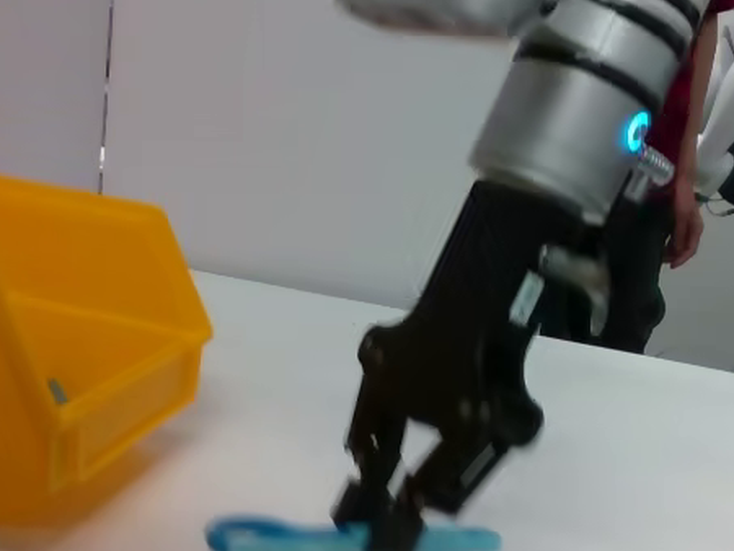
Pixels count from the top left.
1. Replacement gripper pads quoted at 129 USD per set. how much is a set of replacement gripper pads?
129 USD
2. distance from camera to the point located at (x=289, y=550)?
Maybe 35.3 centimetres.
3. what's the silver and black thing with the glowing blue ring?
It's a robot arm with a gripper on the end.
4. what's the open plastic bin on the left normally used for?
storing small parts
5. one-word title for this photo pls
Robotics
